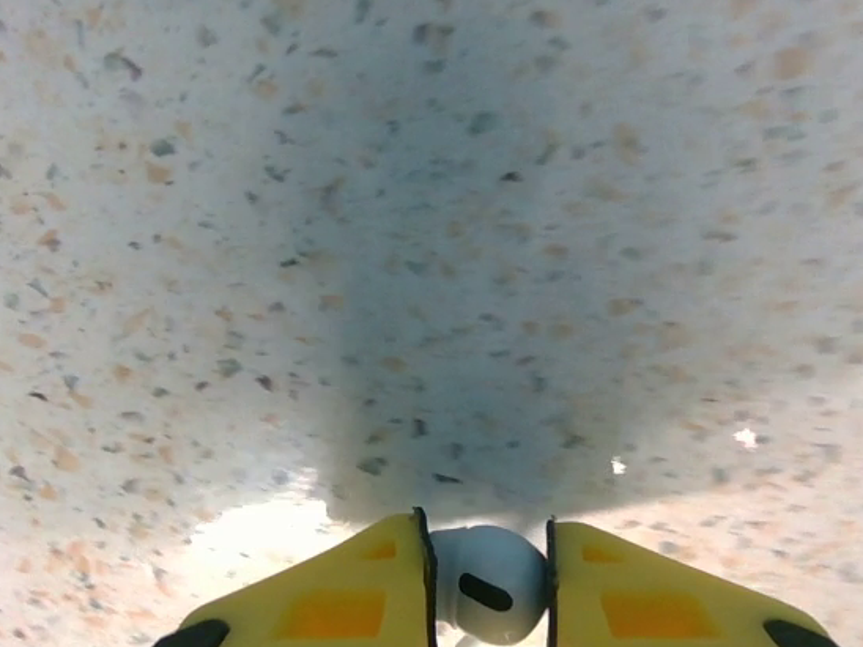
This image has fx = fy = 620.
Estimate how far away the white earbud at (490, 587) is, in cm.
8.5
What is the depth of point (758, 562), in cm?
10.8
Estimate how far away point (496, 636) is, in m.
0.082
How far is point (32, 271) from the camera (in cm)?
8.5
